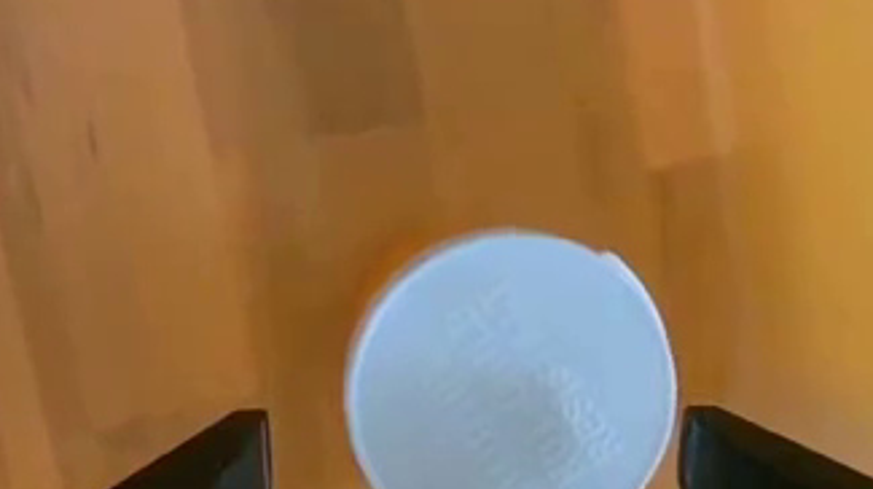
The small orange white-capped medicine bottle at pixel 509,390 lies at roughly 0.109 m from the camera.
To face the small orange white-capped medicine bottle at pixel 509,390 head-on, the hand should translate 0.003 m right and 0.006 m up.
